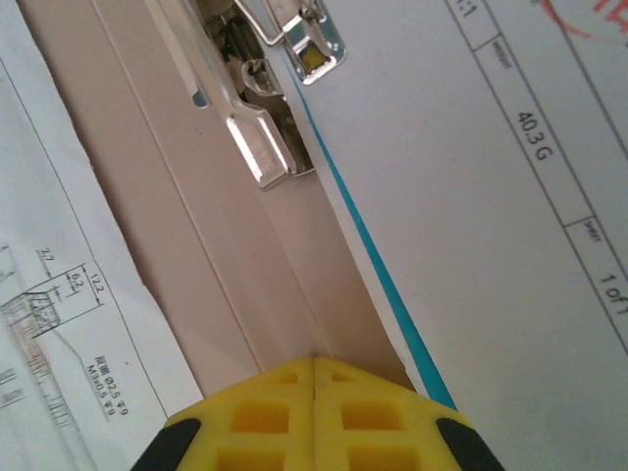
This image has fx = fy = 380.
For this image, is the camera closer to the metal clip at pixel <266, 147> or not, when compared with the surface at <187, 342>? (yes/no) yes
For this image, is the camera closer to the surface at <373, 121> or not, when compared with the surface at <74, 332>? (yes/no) yes
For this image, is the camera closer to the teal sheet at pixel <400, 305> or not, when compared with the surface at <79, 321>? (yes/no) yes
